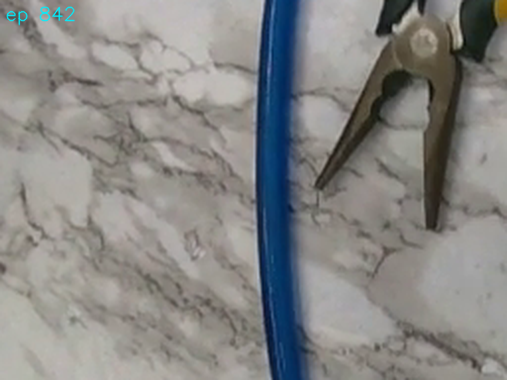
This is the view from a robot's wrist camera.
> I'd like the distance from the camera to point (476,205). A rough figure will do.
around 26 centimeters
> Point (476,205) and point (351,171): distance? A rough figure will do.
around 5 centimeters
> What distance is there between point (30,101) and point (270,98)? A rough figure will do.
around 12 centimeters
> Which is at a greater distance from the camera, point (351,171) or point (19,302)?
point (19,302)
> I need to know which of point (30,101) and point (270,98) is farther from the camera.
point (30,101)
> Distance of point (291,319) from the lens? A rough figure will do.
around 29 centimeters
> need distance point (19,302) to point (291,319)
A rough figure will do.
around 14 centimeters
